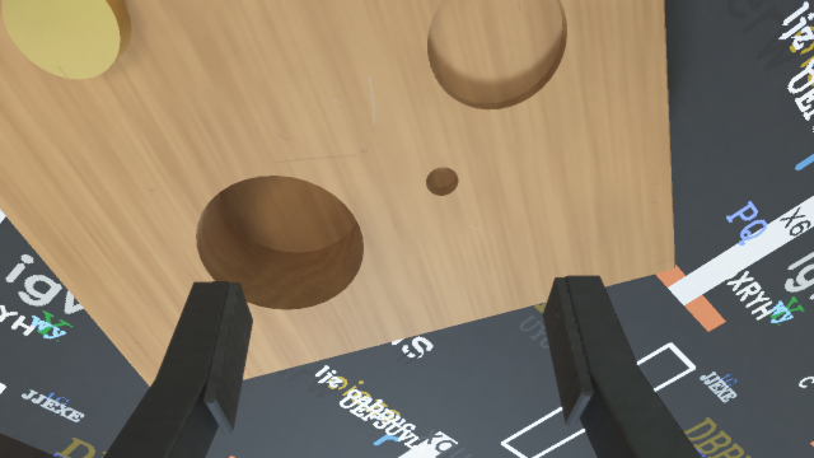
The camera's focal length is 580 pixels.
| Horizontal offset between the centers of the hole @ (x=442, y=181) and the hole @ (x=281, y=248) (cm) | 4.9 cm |
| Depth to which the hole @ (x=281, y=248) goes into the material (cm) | 2.9 cm |
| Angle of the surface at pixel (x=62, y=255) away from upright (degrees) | 90° |
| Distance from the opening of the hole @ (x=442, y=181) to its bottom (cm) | 0.4 cm |
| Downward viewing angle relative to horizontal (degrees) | 56° |
